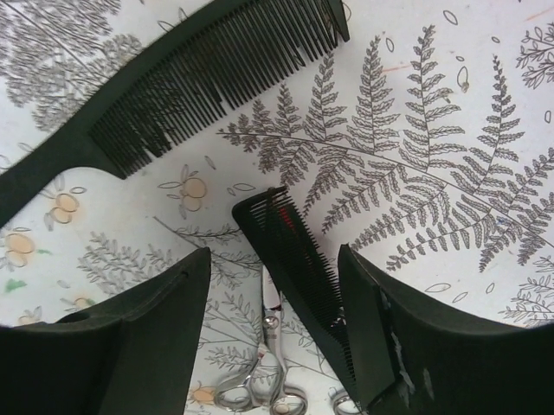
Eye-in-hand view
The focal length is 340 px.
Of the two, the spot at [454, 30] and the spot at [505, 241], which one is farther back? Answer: spot at [505, 241]
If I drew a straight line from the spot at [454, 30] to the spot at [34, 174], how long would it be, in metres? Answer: 0.182
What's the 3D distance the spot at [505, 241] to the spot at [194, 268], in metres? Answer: 0.142
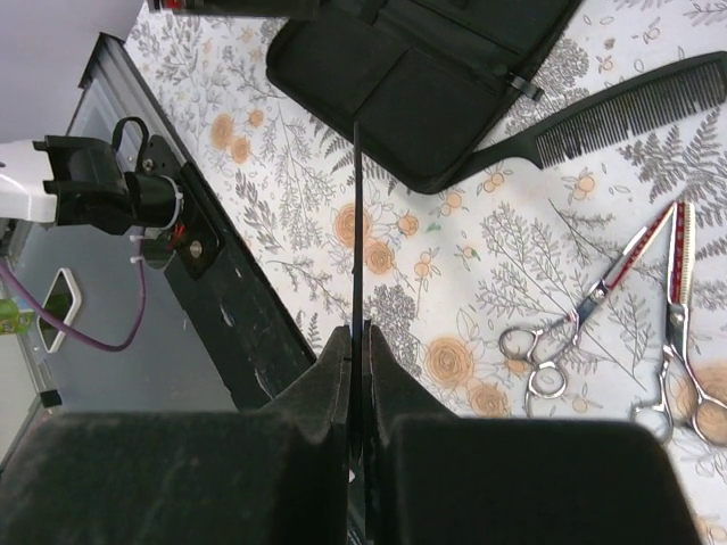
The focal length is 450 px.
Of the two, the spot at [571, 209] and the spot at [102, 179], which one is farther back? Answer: spot at [102, 179]
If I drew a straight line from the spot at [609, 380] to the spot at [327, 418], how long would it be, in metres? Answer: 0.279
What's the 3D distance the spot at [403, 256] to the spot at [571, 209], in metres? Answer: 0.134
